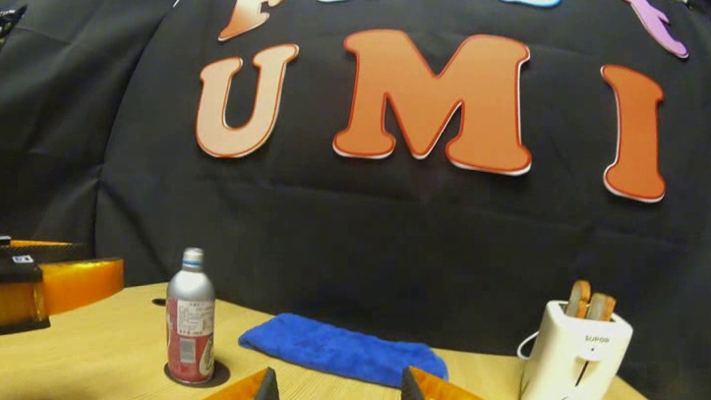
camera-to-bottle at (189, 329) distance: 12 in
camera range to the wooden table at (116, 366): 11 in
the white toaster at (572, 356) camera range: 10 in
